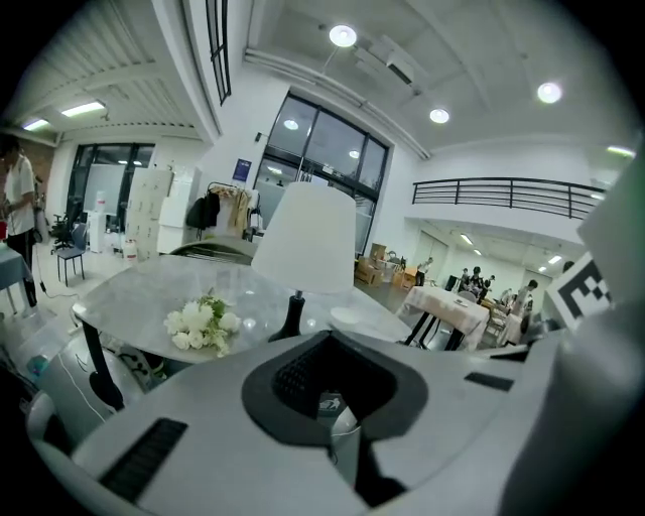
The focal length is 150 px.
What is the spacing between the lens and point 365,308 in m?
0.681

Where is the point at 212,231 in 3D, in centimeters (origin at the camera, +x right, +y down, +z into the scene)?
(-227.4, -48.8, 264.4)

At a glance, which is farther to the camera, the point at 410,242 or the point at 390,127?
the point at 410,242

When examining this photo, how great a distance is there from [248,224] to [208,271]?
249.6cm

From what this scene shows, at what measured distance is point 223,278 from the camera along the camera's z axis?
0.592 m

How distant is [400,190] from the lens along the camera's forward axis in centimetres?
434.4

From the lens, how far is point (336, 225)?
0.839ft

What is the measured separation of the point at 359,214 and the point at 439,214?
2.406 meters

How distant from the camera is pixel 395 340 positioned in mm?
469

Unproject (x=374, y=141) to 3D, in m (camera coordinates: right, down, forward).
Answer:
(1.536, -3.571, 4.004)

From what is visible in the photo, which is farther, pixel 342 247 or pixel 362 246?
pixel 362 246

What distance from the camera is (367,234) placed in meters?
4.646

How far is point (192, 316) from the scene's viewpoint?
0.249m

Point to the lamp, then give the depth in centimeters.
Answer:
[305,240], 24.3 centimeters

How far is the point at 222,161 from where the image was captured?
2476 millimetres

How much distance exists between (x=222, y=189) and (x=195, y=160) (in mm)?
986

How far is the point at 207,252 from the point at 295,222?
235.5 cm

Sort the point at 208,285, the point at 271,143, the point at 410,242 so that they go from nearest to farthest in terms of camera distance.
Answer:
the point at 208,285 < the point at 271,143 < the point at 410,242
